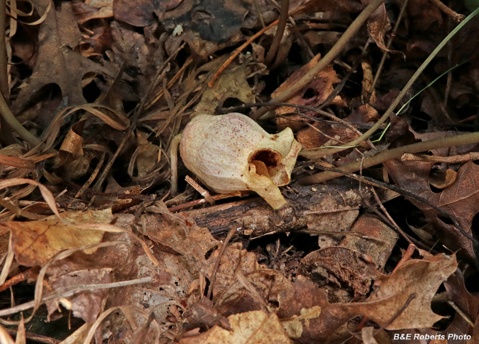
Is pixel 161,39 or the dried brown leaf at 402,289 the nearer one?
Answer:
the dried brown leaf at 402,289
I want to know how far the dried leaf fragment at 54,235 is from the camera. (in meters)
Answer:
approximately 0.105 meters
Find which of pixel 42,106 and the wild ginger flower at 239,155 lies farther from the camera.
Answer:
pixel 42,106
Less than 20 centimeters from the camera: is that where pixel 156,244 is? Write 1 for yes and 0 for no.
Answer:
1
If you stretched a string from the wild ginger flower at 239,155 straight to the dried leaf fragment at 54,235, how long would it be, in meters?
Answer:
approximately 0.052 meters
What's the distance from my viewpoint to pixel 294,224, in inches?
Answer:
approximately 4.8 inches
